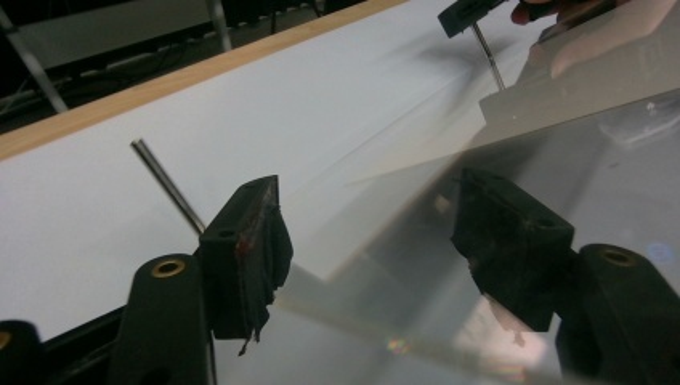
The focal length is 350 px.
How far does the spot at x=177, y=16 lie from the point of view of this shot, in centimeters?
158.2 cm.
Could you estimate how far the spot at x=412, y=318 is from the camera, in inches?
6.2 in.
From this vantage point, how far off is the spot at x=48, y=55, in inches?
52.6 in.
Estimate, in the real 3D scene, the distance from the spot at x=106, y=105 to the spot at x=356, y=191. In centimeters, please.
28.8 cm.
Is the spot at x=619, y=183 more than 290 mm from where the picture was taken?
No.
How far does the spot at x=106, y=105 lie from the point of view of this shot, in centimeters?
34.6 cm.
